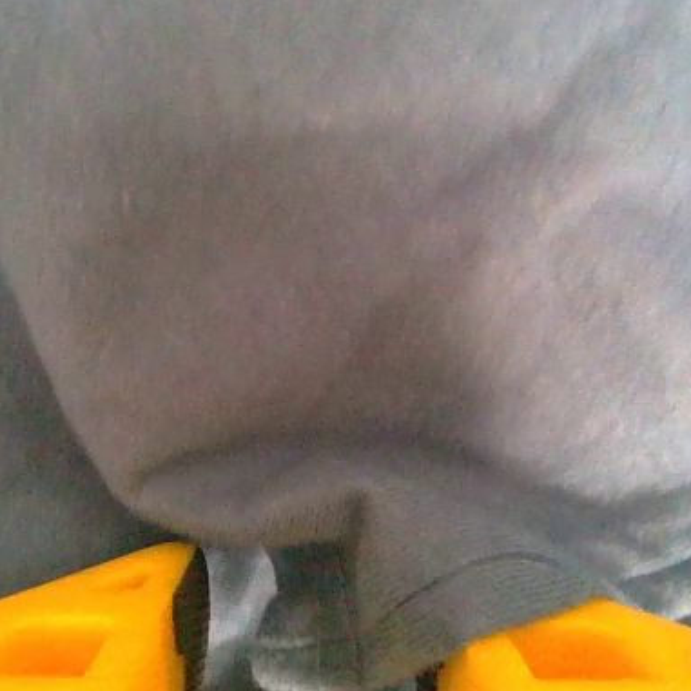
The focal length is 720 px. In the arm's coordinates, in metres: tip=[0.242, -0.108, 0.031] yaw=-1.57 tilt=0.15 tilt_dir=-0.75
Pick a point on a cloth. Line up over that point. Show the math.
Cloth: pixel (439, 225)
Where the gripper would land: (308, 564)
Offset right in the picture ≈ 0.019 m
Offset up in the picture ≈ 0.044 m
Picture right, in the arm's axes = (cos(yaw), sin(yaw)) = (cos(-1.57), sin(-1.57)) = (0.001, -1.000)
Picture up, in the arm's axes = (-sin(yaw), cos(yaw)) = (1.000, 0.001)
Move = offset right × picture right + offset up × picture up = 0.019 × (0.001, -1.000) + 0.044 × (1.000, 0.001) = (0.044, -0.019) m
Target = tip + move = (0.242, -0.108) + (0.044, -0.019) = (0.286, -0.127) m
Length of the move = √(0.044² + (-0.019)²) = 0.048 m
Lined up already (within 0.02 m)? 0.048 ≥ 0.02, so no
